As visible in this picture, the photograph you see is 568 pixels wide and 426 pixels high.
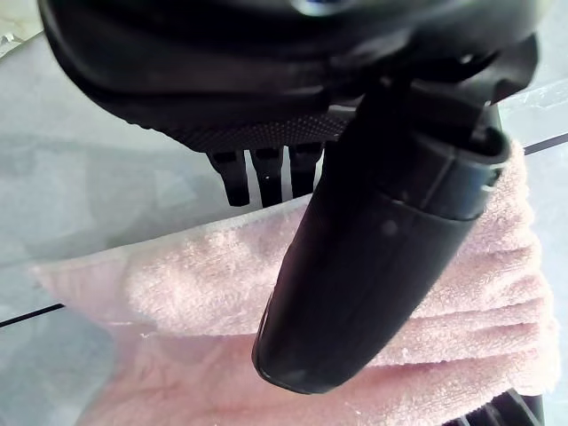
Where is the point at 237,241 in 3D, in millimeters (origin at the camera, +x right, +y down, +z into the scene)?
(-34, 10, 152)

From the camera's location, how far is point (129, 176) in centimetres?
25.0

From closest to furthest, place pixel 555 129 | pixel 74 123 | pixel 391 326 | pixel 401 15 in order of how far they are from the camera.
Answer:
pixel 401 15, pixel 391 326, pixel 555 129, pixel 74 123

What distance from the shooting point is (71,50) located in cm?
4.8

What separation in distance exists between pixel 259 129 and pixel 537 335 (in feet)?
0.51

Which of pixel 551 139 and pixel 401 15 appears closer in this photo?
pixel 401 15

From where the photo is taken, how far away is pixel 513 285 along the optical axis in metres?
0.12

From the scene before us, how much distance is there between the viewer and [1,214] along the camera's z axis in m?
0.27

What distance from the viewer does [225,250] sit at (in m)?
0.15

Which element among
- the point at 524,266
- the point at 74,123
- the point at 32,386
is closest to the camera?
the point at 524,266

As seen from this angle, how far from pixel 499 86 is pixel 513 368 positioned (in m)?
0.14

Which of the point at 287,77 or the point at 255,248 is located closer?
the point at 287,77

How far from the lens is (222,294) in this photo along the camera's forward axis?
166 mm

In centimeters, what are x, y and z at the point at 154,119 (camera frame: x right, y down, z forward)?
(-3.4, -2.5, 6.4)

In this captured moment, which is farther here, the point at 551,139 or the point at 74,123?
the point at 74,123

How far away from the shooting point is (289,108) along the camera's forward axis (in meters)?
0.06

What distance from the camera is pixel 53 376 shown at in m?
0.24

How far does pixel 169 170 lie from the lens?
0.24m

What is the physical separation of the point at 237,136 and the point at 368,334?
6.1 cm

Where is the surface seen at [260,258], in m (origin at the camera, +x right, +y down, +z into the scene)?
(-0.021, 0.020, 0.153)

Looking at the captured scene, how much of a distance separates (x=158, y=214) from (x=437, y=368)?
9.75 inches

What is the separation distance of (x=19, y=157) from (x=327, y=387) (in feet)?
1.15

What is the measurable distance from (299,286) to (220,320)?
5.28 inches
